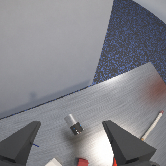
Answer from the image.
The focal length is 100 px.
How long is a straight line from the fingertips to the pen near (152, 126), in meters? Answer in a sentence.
Measured from the fingertips, the pen near (152, 126) is 0.269 meters away.
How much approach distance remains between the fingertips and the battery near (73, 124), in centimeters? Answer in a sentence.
In the gripper's forward direction, the gap from the tips to the battery near (73, 124) measures 9.8 centimeters.
